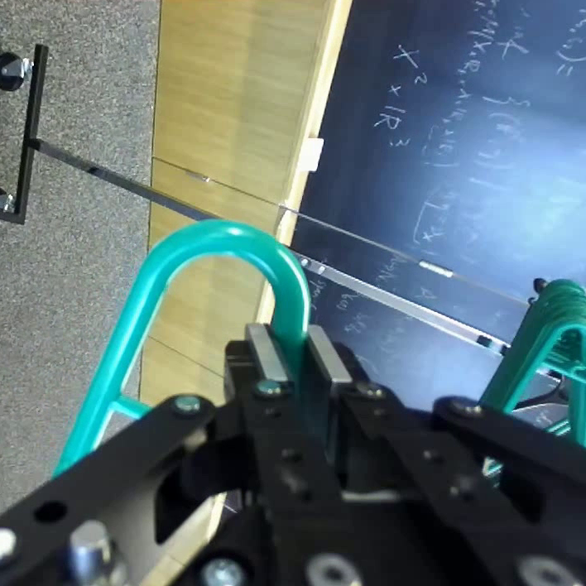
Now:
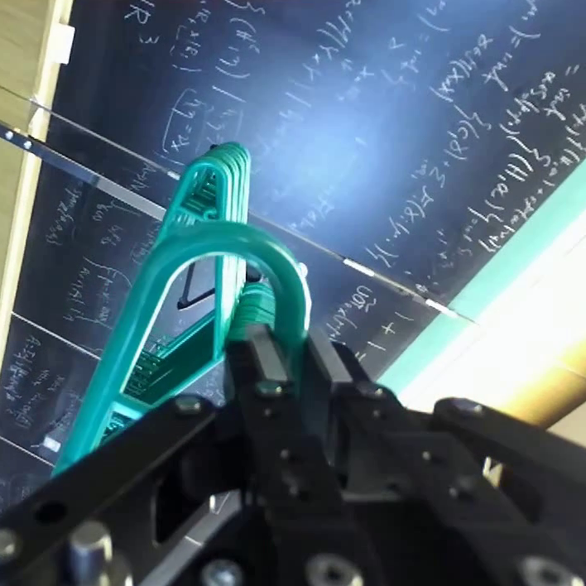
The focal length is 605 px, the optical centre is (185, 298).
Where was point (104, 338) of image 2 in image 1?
hidden
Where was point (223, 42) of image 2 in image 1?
[482, 137]
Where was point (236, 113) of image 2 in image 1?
[496, 202]
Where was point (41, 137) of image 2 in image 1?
[288, 236]
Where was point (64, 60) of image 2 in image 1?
[313, 167]
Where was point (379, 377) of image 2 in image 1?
out of view
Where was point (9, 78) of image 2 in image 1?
[260, 187]
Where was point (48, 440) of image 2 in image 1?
hidden
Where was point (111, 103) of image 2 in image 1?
[360, 202]
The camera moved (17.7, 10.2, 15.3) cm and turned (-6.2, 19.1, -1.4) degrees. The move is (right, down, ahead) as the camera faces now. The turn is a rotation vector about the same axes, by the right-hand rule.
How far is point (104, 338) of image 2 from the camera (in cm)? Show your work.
Match in image 1: hidden, so can't triangulate
Estimated depth ≈ 334.2 cm
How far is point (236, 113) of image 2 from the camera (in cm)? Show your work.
Match in image 1: (496, 202)
Lens distortion: small
Without the rotation = (496, 202) rotated by (6.2, -19.1, 1.4) degrees = (278, 151)
Shift in x = 278 - 236 = 42 px
Pixels from centre = 278 - 185 = 93 px
Depth = (focal length · move right - pixels from centre · move ahead) / shift = (605 · 17.7 - 93 · 15.3) / 42 = (10708.5 - 1422.9) / 42 = 9285.6 / 42 = 221.1 cm
